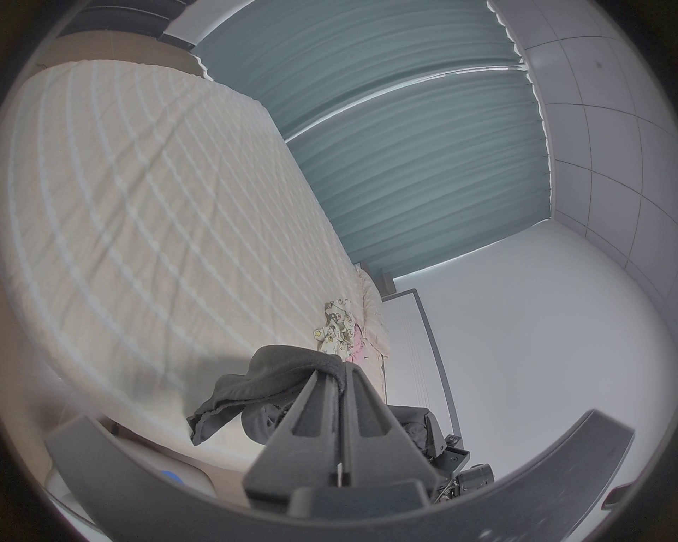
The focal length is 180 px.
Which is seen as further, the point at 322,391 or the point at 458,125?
the point at 458,125

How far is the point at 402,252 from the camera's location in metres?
1.946

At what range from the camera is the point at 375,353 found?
4.245ft

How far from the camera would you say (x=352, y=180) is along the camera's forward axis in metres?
1.543

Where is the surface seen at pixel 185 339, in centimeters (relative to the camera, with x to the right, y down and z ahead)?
(-27.6, 12.5, 25.9)

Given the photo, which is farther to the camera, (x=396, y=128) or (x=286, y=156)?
(x=396, y=128)

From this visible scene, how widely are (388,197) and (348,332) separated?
1335 millimetres

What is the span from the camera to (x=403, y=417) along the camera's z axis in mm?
215

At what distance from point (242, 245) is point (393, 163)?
1.487m

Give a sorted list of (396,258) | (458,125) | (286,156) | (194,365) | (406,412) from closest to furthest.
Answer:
1. (406,412)
2. (194,365)
3. (286,156)
4. (458,125)
5. (396,258)

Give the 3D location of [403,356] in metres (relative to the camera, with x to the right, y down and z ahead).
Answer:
(0.497, 0.660, 1.277)

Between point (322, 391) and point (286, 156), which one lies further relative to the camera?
point (286, 156)

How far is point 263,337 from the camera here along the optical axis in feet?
1.449

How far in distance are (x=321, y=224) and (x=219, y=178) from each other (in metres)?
0.793

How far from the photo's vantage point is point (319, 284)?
0.867 metres

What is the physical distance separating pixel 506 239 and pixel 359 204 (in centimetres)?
176.2

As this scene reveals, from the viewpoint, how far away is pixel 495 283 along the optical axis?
1.348 metres

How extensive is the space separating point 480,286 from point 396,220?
1.024 m

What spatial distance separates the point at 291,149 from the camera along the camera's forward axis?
1.416 m

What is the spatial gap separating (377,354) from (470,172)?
1.833 metres

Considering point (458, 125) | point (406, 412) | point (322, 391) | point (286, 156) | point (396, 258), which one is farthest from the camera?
point (396, 258)

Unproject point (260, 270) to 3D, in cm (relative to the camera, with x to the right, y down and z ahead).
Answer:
(-23.4, -0.2, 52.2)

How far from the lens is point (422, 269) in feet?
6.482
